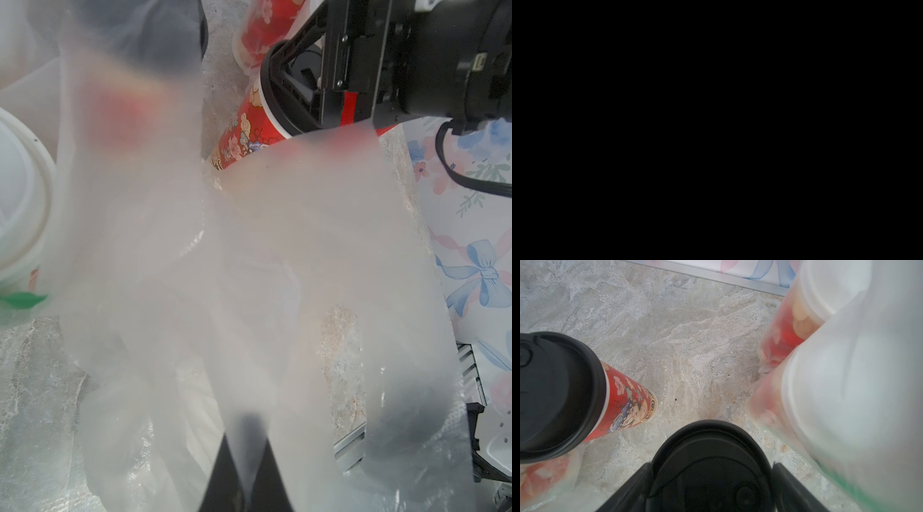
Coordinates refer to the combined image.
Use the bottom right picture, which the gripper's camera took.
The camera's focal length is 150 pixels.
Q: Measure how much further back the spot at pixel (667,304) is relative to the white-lidded cup near (844,391). Give it in centimeters.
A: 22.8 cm
Q: Report the depth value at the spot at pixel (751,377). Give it in centimeters.
A: 29.0 cm
Q: Can you estimate how far the spot at pixel (593,480) is from the white-lidded cup near (844,391)? Give it in centimeters.
A: 36.0 cm
Q: Taking the spot at pixel (863,487) as the closer one, how much farther is the spot at pixel (670,375)? Give it in centimeters.
A: 20.2 cm
Q: Distance between the spot at pixel (751,377) and the spot at pixel (863,487) please
Give it in centimeters.
A: 22.1 cm
Q: I'd like to know the distance between the spot at pixel (742,382) and the spot at pixel (622,454). Give it in centimeters.
A: 24.7 cm
Q: Estimate depth: the spot at pixel (622,454). Give it in centimeters.
A: 25.3 cm
